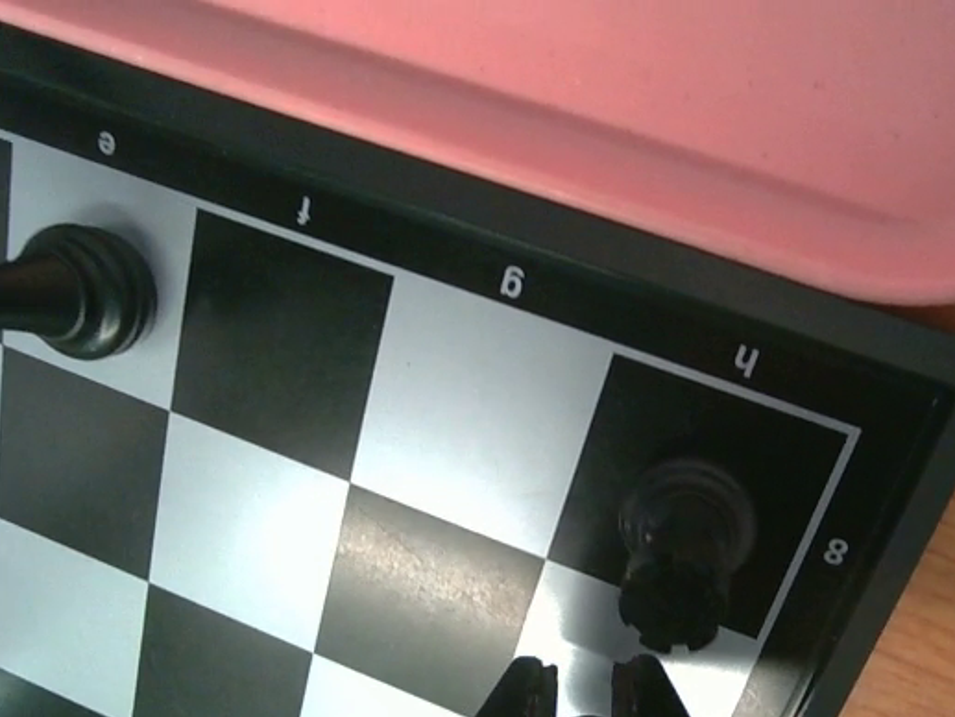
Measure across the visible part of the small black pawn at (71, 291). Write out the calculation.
Real size ≈ 1.8 cm
Edge pixels: (53, 346), (93, 227)
Size in pixels = √((93 − 53)² + (346 − 227)²) = 126 px
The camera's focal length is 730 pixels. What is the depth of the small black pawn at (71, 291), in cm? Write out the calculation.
Distance = focal length × real size ÷ size in pixels = 730 × 1.8 ÷ 126 = 10.4 cm
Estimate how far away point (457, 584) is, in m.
0.109
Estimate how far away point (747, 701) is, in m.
0.104
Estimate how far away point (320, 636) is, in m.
0.117
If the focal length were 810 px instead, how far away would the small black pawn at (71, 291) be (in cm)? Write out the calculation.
Distance = focal length × real size ÷ size in pixels = 810 × 1.8 ÷ 126 = 11.6 cm
